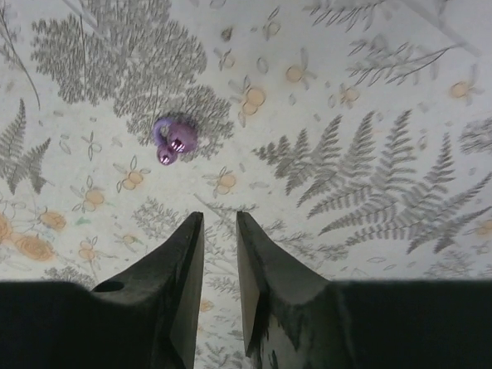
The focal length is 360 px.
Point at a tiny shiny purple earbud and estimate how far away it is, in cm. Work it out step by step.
Position in the image: (177, 143)
Endpoints: (156, 143), (196, 134)
Span in pixels = √((196 − 156)² + (143 − 134)²) = 41 px
Physical span ≈ 2.6 cm
Distance = focal length × physical span ÷ span in pixels = 360 × 2.6 ÷ 41 = 22.8 cm
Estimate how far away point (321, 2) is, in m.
0.17
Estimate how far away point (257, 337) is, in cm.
7.6
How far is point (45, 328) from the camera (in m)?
0.03
